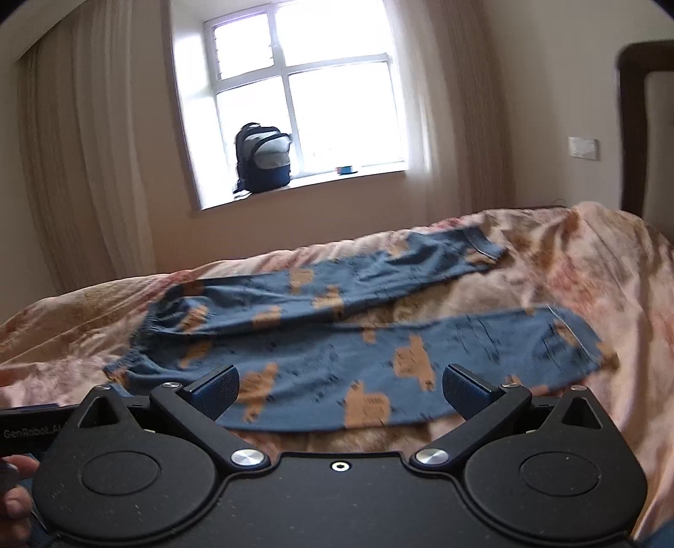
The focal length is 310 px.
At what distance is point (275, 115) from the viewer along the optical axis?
2.08 meters

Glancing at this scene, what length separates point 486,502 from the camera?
0.04 metres

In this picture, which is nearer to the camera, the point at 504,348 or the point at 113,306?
the point at 504,348

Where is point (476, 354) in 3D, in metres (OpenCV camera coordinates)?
(0.148, 0.069, 0.324)

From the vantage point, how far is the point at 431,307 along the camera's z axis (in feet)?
1.42

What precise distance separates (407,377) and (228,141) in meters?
2.35

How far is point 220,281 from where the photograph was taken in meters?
0.57

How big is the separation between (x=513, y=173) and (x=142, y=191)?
217.0 cm

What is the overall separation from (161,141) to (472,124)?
177.1 cm

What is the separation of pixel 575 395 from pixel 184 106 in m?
2.07

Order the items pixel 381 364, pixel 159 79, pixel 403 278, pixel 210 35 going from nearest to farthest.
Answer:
pixel 381 364, pixel 403 278, pixel 159 79, pixel 210 35

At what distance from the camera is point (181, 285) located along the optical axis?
550 mm

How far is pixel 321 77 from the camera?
6.473ft

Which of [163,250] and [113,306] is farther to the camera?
[163,250]

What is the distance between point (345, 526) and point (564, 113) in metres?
1.53

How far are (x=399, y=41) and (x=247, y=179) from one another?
1211 millimetres

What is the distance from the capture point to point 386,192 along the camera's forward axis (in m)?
1.76

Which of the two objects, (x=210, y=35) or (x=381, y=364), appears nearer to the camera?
(x=381, y=364)

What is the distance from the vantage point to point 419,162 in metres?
1.63

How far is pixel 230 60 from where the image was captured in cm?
188.6

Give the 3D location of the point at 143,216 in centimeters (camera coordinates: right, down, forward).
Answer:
(-119.4, -45.5, 159.5)

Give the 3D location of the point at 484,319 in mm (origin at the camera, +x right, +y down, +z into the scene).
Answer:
(182, 35, 377)

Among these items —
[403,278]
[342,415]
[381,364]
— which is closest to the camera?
[342,415]
